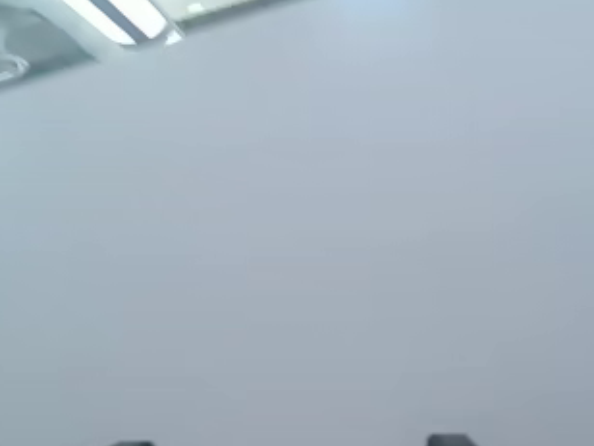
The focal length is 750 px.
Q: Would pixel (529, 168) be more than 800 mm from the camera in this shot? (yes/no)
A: No
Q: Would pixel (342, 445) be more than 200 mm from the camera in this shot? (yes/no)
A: Yes
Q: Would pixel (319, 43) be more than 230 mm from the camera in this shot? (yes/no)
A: Yes
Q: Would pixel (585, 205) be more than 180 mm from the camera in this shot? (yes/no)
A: Yes
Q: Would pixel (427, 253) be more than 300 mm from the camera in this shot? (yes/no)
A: Yes
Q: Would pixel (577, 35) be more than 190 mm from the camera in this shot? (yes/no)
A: Yes
